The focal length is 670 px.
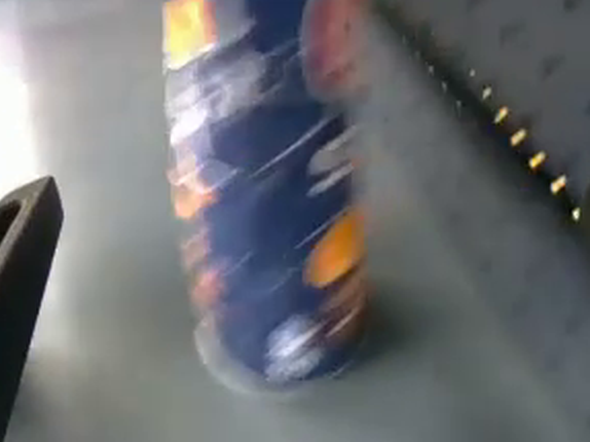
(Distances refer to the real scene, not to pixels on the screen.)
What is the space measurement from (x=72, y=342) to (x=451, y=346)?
15.8 cm

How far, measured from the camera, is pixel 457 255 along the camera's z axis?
0.301 metres

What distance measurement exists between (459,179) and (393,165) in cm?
4.4

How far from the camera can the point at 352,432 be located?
25.4cm

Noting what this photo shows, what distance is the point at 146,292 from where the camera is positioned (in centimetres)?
29.8

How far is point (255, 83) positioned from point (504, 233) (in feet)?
0.492

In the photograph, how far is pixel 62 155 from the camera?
1.171ft

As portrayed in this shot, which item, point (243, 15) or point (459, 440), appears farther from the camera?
point (459, 440)

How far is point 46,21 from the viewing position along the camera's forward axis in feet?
1.441

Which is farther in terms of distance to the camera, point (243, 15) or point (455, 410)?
point (455, 410)

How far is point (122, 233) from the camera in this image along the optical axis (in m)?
0.321

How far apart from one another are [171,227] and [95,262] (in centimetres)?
3.9

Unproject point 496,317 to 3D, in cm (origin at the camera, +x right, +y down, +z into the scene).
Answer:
(8.2, 4.0, 28.0)

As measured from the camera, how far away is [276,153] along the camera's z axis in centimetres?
17.7

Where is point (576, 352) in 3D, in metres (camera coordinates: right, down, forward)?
(0.101, 0.047, 0.246)

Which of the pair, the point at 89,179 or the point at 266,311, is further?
the point at 89,179

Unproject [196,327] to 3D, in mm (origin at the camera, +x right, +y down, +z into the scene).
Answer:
(-42, 46, 285)

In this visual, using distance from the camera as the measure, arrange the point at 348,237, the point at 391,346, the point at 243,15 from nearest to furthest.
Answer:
the point at 243,15
the point at 348,237
the point at 391,346

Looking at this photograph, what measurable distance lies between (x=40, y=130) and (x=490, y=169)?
0.242m

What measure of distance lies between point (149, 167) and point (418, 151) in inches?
5.42

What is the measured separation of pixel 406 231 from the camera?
312 mm

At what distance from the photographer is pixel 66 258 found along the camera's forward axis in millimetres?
313

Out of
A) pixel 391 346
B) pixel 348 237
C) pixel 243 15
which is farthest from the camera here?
pixel 391 346
